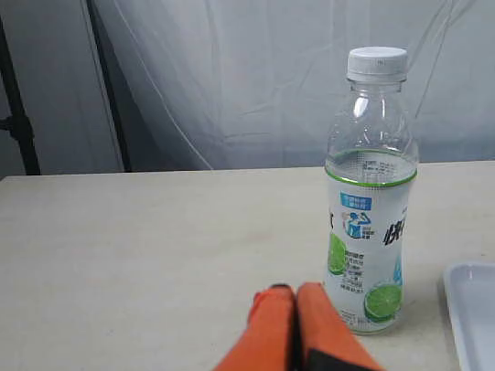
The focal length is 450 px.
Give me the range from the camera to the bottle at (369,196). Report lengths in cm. About 32.7 cm.
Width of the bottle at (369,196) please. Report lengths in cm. Around 6.0 cm, I'd say.
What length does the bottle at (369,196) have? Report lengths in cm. Estimated 23.3 cm.
